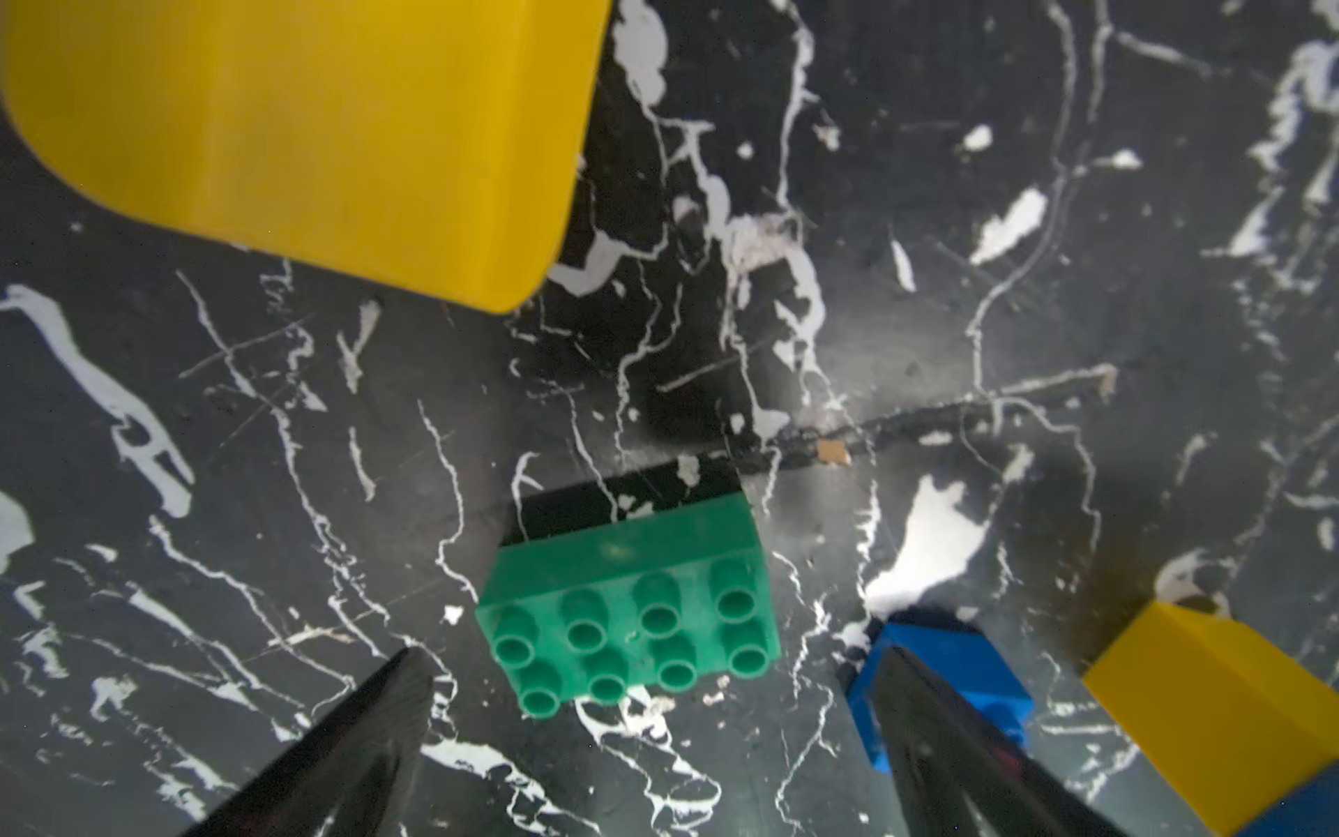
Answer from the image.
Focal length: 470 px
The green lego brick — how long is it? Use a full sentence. The longest measurement of the green lego brick is around 6.0 cm.
